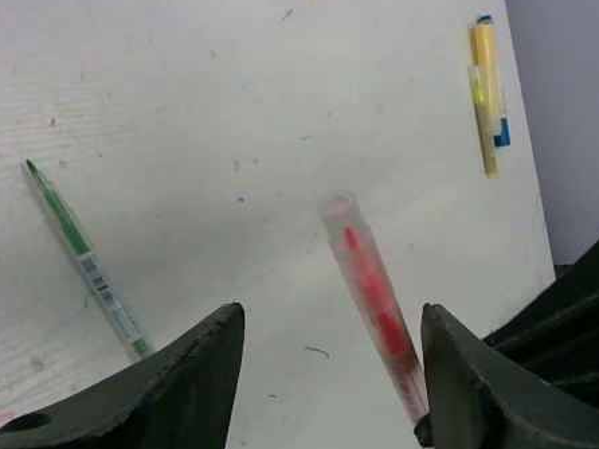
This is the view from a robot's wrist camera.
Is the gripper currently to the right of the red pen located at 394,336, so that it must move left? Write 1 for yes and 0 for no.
0
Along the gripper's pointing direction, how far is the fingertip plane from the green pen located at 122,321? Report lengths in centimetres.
About 5.0 cm.
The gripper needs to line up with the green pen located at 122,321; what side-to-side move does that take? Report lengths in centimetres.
Left 10.7 cm.
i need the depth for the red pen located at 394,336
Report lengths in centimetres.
About 13.9 cm.
